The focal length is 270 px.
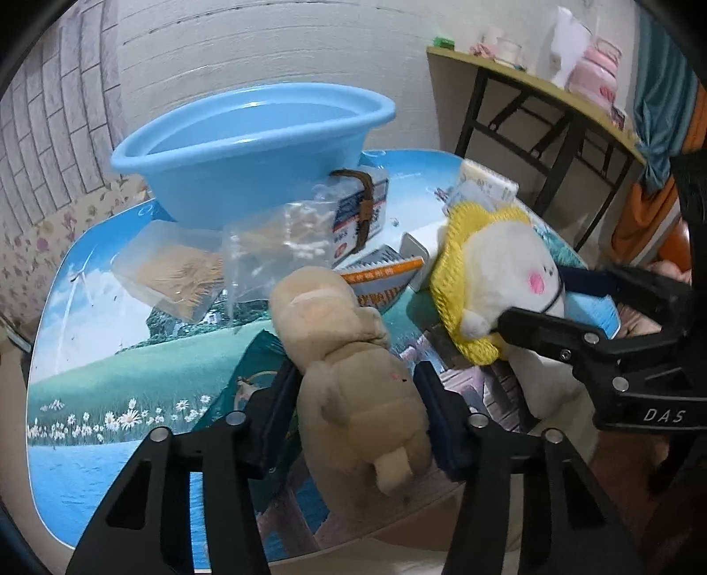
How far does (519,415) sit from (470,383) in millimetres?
39

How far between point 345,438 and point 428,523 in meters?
0.08

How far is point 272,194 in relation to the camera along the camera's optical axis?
0.16 metres

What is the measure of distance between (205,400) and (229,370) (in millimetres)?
23

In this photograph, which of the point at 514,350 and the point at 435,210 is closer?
the point at 514,350

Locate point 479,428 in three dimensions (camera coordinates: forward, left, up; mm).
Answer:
(70, -38, -41)

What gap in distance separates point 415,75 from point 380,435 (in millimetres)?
960

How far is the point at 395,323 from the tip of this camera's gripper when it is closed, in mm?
46

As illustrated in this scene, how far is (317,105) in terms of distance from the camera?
262mm

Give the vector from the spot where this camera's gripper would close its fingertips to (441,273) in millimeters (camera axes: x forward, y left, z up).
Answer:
(6, -45, 46)

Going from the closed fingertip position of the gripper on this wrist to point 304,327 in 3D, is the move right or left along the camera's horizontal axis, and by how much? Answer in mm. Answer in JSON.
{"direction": "left", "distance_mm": 20}

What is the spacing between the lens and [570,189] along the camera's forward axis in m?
1.21

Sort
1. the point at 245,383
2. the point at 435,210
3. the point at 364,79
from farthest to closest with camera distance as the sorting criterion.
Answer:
the point at 364,79 → the point at 435,210 → the point at 245,383

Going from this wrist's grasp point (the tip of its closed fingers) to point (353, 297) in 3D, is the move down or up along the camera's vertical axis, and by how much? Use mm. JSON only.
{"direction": "up", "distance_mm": 34}

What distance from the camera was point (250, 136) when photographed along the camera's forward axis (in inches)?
4.42

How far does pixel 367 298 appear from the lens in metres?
0.14

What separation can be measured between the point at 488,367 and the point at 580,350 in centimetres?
7.2

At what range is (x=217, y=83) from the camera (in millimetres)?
468

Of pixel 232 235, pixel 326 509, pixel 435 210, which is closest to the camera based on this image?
pixel 326 509

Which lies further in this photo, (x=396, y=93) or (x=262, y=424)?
(x=396, y=93)

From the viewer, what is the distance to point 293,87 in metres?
0.26

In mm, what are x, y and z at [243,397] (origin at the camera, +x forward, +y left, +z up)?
(120, 55, -50)

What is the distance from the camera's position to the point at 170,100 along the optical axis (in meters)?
0.44

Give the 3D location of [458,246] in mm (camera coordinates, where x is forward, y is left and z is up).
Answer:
(143, -58, 28)

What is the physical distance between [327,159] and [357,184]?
1.05 inches

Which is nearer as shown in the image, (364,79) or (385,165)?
(385,165)

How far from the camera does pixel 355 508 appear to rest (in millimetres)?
77
